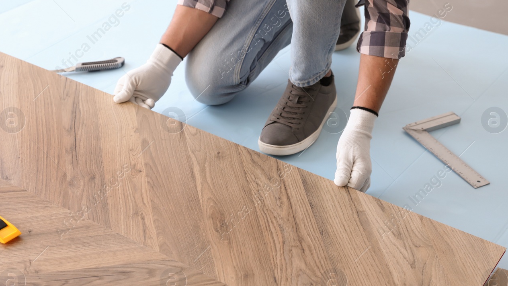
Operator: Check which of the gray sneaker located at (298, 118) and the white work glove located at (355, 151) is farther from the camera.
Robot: gray sneaker
